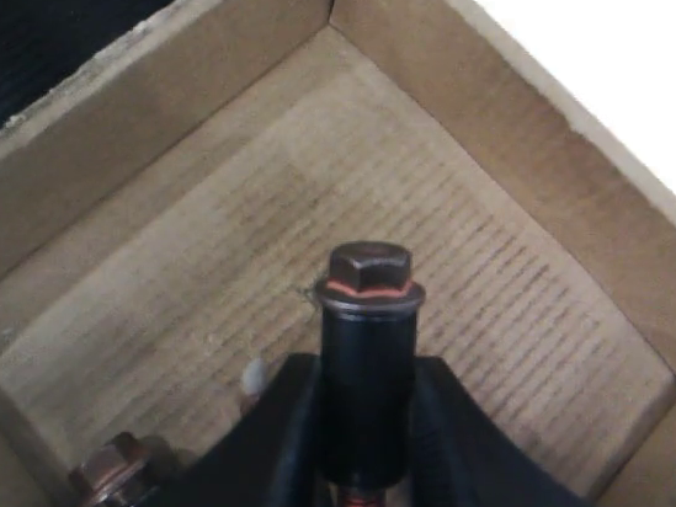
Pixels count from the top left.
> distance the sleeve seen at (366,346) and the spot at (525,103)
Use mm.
The straight-line distance between the sleeve seen at (366,346) and the spot at (525,103) is 79 mm.
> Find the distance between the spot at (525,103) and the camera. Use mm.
The distance between the lens and the spot at (525,103) is 146 mm.
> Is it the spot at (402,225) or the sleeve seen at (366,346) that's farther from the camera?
Seen from the camera, of the spot at (402,225) and the sleeve seen at (366,346) the further one is the spot at (402,225).
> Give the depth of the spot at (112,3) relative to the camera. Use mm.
From the viewpoint of this photo, the spot at (112,3) is 181 mm away.
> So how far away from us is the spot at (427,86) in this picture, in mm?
The depth of the spot at (427,86) is 168 mm.
